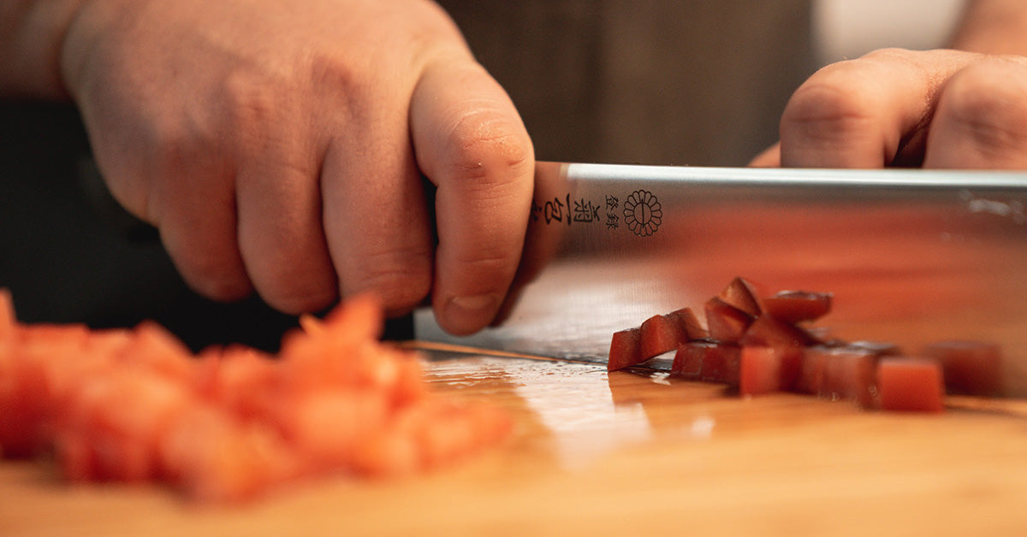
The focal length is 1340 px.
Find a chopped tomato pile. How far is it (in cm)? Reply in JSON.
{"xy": [801, 354], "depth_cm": 31.6}
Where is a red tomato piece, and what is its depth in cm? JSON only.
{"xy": [969, 366], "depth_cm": 30.9}
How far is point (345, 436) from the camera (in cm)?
23.8
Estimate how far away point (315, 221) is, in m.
0.420
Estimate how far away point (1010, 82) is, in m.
0.330
